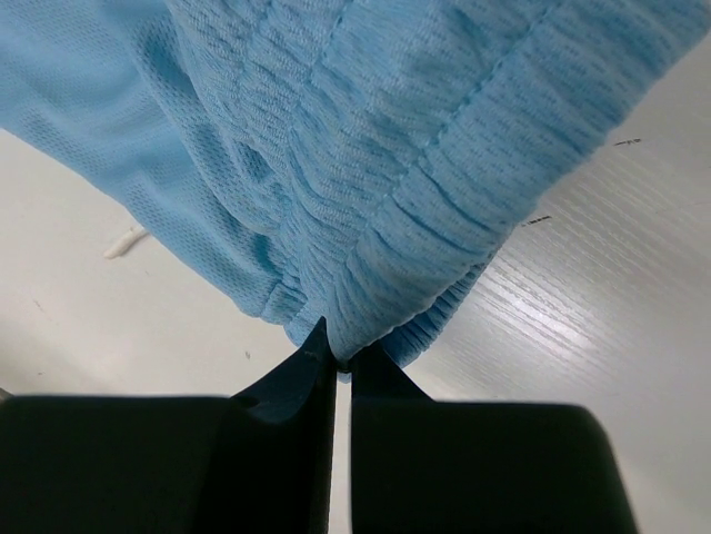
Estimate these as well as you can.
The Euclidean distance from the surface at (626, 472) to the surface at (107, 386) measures 311 millimeters.
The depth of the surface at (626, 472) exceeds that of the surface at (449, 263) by 84 millimeters.
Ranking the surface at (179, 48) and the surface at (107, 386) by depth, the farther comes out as the surface at (107, 386).
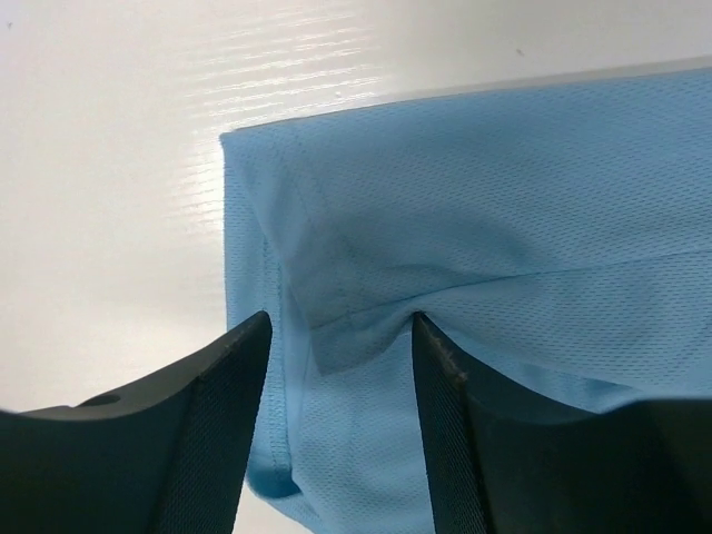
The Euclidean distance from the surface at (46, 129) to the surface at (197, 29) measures 68 millimeters.
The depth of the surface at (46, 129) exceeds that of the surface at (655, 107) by 33 millimeters.
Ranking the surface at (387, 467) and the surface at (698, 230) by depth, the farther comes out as the surface at (387, 467).
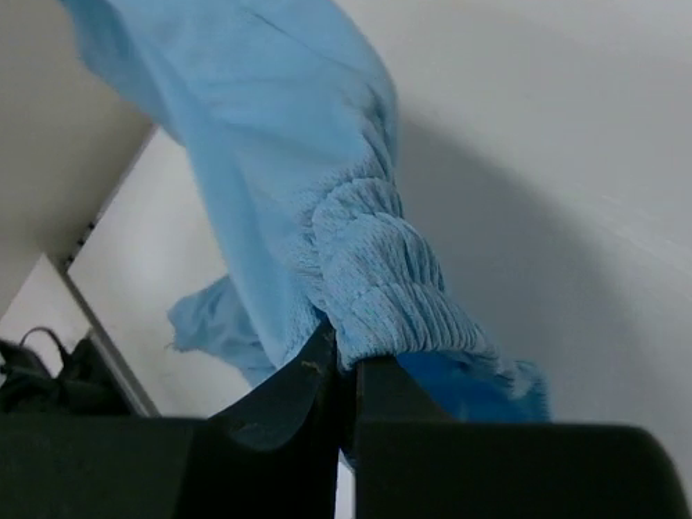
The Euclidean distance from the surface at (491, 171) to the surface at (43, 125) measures 609 millimeters.
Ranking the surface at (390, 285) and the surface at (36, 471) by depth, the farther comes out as the surface at (390, 285).
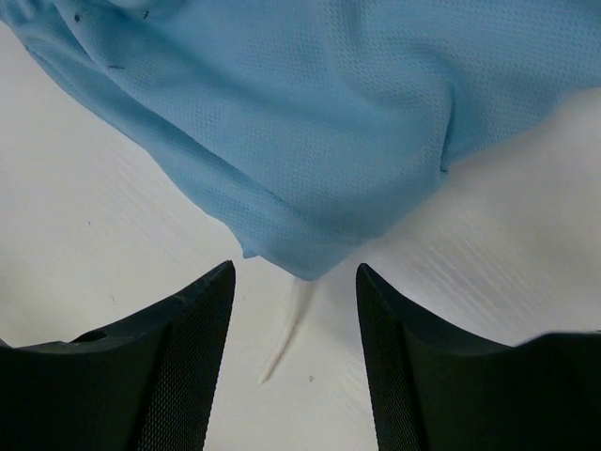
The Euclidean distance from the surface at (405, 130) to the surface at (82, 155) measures 195 millimeters.
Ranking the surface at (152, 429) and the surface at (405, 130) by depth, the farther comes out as the surface at (405, 130).
